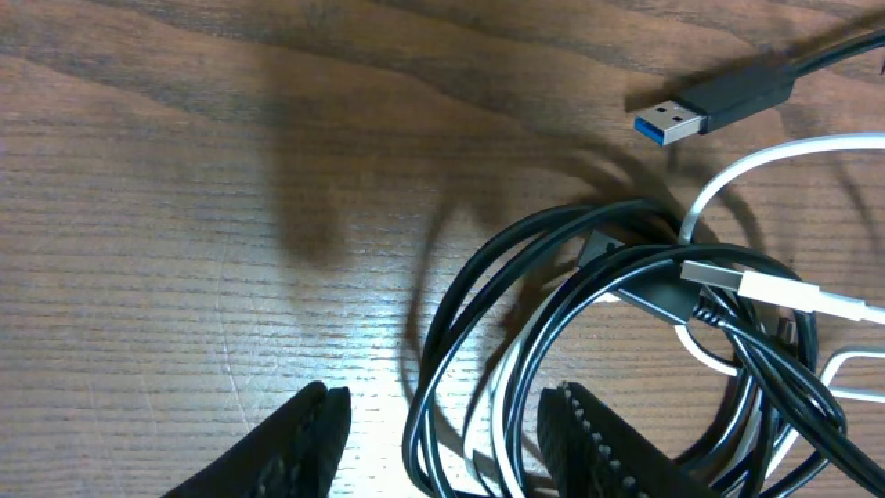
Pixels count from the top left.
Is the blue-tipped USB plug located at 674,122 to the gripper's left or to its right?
right

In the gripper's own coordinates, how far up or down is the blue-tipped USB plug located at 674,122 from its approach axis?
up by 5.1 centimeters

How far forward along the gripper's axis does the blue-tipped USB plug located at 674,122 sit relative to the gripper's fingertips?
roughly 4.7 centimeters

